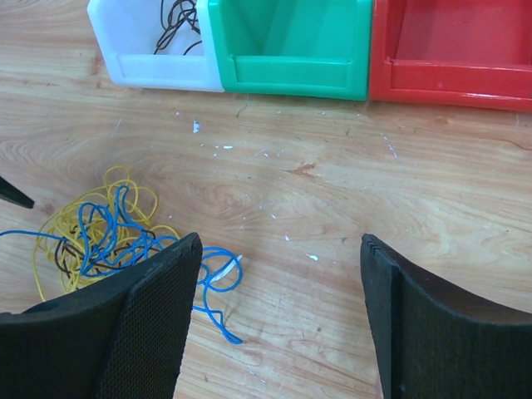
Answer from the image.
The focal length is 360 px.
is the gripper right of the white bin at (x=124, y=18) Yes.
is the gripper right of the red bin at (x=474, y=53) No.
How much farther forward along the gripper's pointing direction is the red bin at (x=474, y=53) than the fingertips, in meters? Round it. 0.18 m.
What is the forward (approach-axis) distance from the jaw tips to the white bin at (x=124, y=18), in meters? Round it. 0.25 m forward.
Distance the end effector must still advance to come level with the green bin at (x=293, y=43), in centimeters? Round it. That'd be 24 cm.
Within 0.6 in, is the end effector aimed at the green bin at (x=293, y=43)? No.
